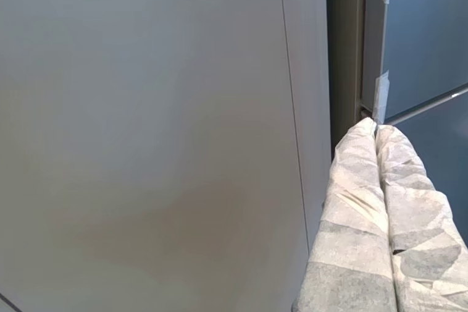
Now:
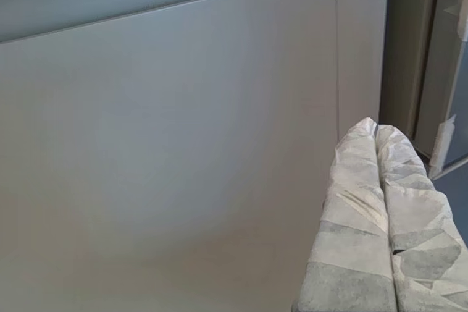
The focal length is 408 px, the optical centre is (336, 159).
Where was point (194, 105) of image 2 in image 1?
[162, 53]
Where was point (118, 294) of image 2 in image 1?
[103, 221]
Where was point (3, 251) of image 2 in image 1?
[6, 168]
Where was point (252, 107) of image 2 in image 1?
[212, 59]
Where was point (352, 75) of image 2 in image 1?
[301, 37]
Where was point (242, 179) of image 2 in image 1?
[208, 124]
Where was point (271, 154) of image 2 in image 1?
[232, 103]
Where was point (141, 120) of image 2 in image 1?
[118, 64]
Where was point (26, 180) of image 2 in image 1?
[25, 107]
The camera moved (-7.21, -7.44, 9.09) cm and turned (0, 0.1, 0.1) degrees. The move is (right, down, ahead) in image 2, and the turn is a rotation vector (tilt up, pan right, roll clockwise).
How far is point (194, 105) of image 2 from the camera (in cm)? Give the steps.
Match in image 1: (162, 53)
Lens distortion: small
With the camera's turn undone = (162, 53) rotated by (0, -0.1, -0.1) degrees = (161, 53)
Shift in y = 53 − 105 = -52 px
Pixels from centre = 53 − 159 = -106 px
Depth = (focal length × move down − pixels from centre × move ahead) / shift = (408 × (-7.44) − (-106) × 9.09) / (-52) = (-3035.52 − (-963.54)) / (-52) = -2071.98 / (-52) = 39.8 cm
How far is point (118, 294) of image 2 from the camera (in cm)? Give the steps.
Match in image 1: (103, 221)
Lens distortion: small
With the camera's turn undone = (103, 221) rotated by (0, -0.1, -0.1) degrees = (102, 221)
Shift in y = 221 − 294 = -73 px
Pixels from centre = 221 − 159 = 62 px
Depth = (focal length × move down − pixels from centre × move ahead) / shift = (408 × (-7.44) − 62 × 9.09) / (-73) = (-3035.52 − 563.58) / (-73) = -3599.1 / (-73) = 49.3 cm
